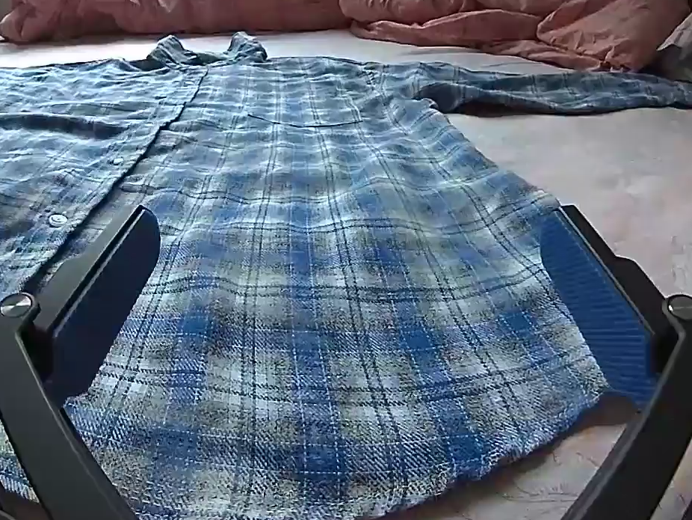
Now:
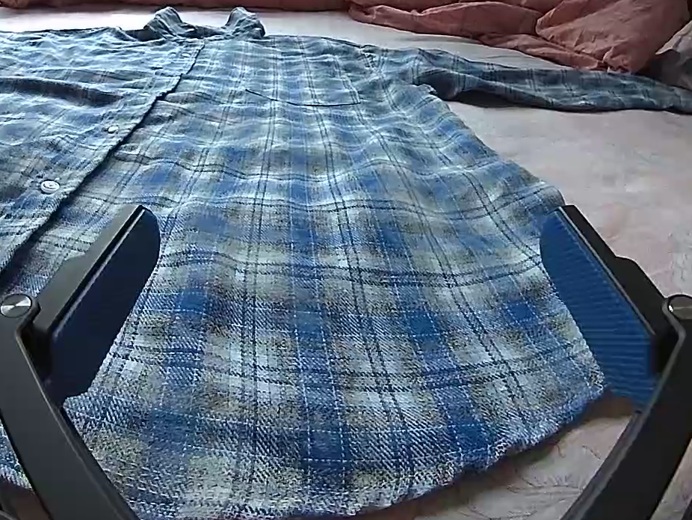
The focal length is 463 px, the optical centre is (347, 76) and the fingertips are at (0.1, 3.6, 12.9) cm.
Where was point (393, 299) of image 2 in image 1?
[390, 316]
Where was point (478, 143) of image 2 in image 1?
[477, 155]
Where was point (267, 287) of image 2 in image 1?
[267, 309]
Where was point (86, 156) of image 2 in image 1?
[92, 188]
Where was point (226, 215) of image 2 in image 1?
[227, 241]
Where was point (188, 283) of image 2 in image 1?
[190, 308]
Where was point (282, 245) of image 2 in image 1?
[282, 268]
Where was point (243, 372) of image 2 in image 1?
[242, 391]
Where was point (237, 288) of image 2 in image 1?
[237, 311]
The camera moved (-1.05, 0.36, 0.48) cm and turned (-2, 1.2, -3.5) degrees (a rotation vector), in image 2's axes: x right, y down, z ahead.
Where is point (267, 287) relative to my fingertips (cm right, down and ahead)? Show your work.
Same point in image 1: (267, 309)
Lens distortion: too large to triangulate
Estimated depth ≈ 17.0 cm
Right of the camera ≈ -3.2 cm
Down from the camera ≈ 8.5 cm
From the fingertips = (right, down, depth) − fingertips = (-3.2, 8.5, 17.0) − (0.1, 3.6, 12.9) = (-3.3, 4.9, 4.1) cm
Between the fingers? no
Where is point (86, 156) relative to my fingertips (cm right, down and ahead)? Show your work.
Same point in image 1: (92, 188)
Lens distortion: too large to triangulate
Estimated depth ≈ 25.6 cm
Right of the camera ≈ -16.5 cm
Down from the camera ≈ 5.0 cm
From the fingertips = (right, down, depth) − fingertips = (-16.5, 5.0, 25.6) − (0.1, 3.6, 12.9) = (-16.6, 1.4, 12.7) cm
Between the fingers? no
